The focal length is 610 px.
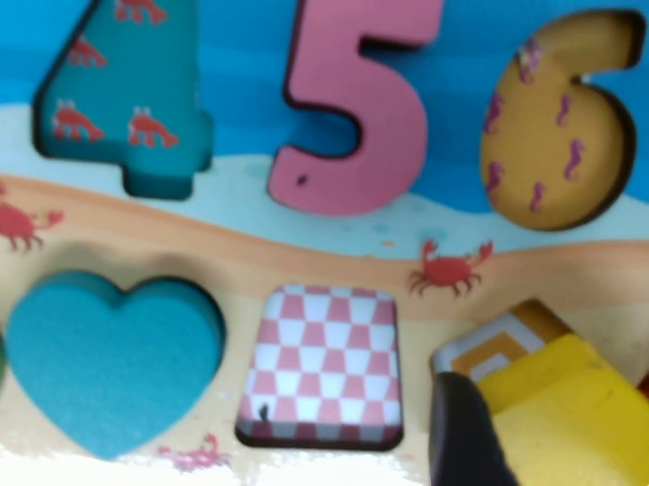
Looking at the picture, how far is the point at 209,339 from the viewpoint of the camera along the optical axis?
4.40 inches

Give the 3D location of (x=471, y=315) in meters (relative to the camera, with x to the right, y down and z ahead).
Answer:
(0.031, 0.013, 0.123)

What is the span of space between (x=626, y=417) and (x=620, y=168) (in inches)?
1.89

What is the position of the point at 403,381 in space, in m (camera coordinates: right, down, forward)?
(0.018, 0.027, 0.126)

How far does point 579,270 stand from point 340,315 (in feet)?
0.158

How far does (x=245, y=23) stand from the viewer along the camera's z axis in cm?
10.4

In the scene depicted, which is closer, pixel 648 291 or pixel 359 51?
pixel 359 51

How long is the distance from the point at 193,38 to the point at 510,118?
0.060 m

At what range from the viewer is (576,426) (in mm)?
104

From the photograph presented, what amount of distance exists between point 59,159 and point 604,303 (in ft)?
0.354

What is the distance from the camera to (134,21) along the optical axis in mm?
106

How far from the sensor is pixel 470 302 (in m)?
0.122

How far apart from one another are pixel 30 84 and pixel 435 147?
0.071 metres

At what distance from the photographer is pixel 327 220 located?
0.114 m

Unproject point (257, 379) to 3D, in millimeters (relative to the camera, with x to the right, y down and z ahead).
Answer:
(-12, 27, 127)

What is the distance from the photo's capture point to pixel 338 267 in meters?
0.117

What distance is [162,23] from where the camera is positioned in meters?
0.106

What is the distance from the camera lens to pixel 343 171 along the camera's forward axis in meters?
0.107

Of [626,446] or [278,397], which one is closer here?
[626,446]
